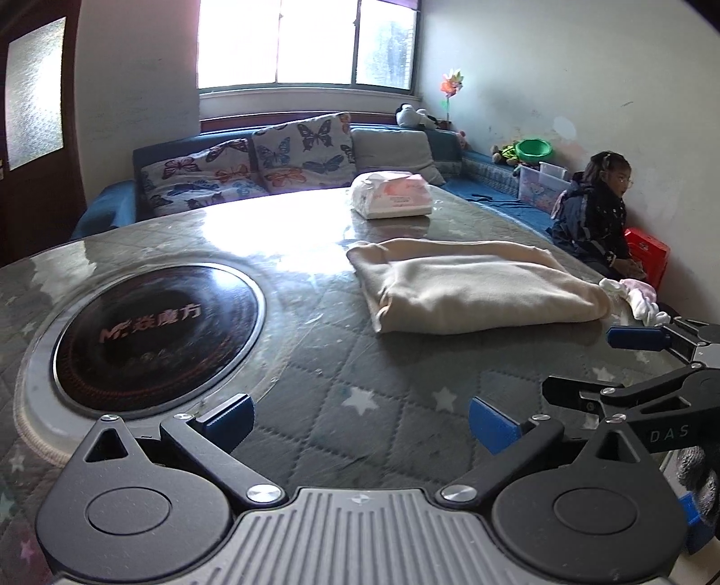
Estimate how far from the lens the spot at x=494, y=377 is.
about 247 mm
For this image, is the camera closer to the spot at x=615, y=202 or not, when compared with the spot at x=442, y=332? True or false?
false
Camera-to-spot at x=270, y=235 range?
about 449 mm
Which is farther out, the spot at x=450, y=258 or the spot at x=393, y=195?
the spot at x=393, y=195
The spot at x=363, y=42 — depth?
about 2261 mm
